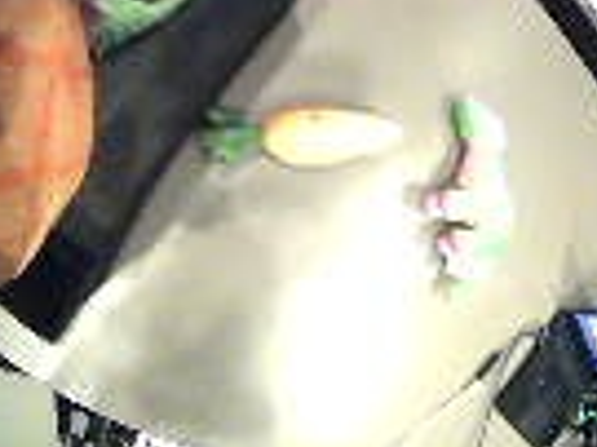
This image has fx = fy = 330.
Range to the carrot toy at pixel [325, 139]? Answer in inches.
about 13.6 inches
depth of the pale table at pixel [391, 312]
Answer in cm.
about 46.1 centimeters
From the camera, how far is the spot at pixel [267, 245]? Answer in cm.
about 40.8 centimeters
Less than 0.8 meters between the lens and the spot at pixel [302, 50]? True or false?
true
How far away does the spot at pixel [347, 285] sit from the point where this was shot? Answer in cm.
about 43.9 centimeters
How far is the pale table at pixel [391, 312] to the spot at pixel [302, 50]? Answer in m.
about 0.372 meters
